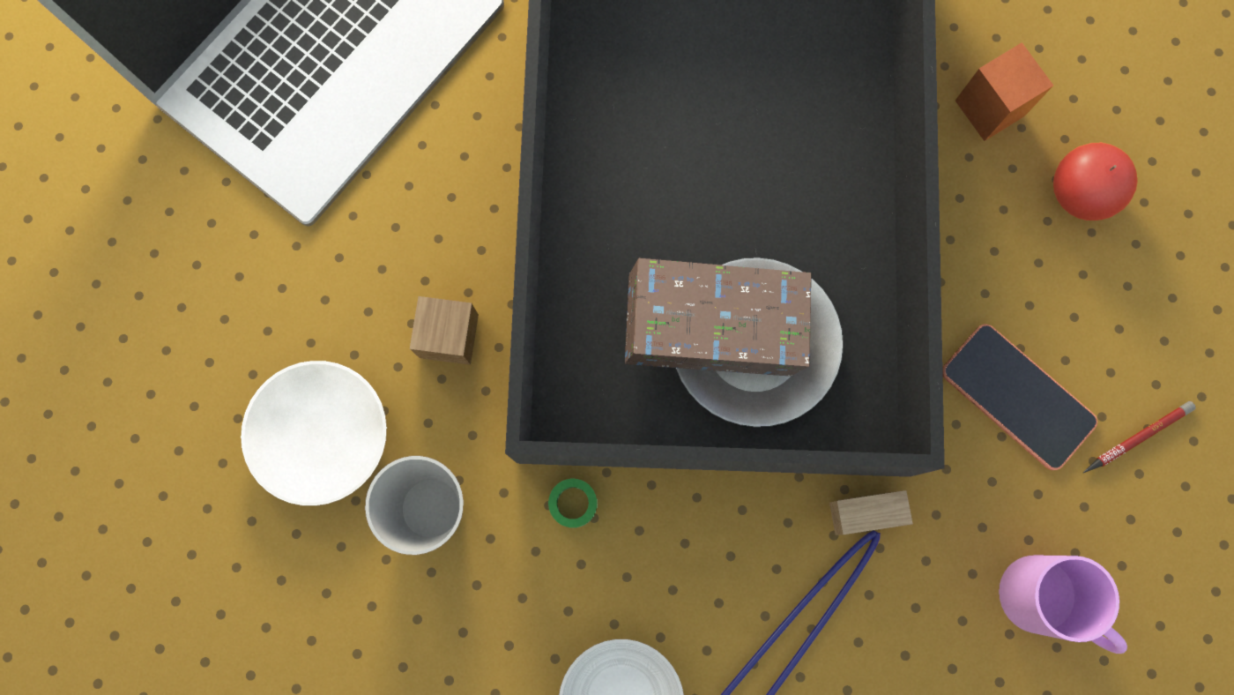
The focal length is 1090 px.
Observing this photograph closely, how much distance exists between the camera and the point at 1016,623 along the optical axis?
1.070m

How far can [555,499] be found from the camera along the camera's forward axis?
3.562 feet

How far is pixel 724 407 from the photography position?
1100 mm

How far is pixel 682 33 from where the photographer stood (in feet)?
3.912

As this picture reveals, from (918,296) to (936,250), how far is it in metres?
0.051

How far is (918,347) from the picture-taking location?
1048mm

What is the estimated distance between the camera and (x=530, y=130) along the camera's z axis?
104.9cm

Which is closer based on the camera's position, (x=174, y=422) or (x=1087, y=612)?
(x=1087, y=612)

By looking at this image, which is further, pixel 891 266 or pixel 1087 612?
pixel 891 266

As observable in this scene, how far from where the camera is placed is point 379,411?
109.2 centimetres

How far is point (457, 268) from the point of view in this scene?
1148 millimetres

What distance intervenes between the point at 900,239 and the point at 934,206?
0.322 feet

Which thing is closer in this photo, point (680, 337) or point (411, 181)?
point (680, 337)

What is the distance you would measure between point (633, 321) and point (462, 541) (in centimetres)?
28.3

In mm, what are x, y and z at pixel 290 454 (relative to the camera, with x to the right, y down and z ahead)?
(-333, 109, 1109)

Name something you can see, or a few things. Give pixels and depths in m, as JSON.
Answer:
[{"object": "block", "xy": [871, 512], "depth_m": 1.062}]

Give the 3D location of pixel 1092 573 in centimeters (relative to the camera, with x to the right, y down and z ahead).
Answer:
(44.7, 21.3, 102.4)

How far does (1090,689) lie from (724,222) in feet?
1.938
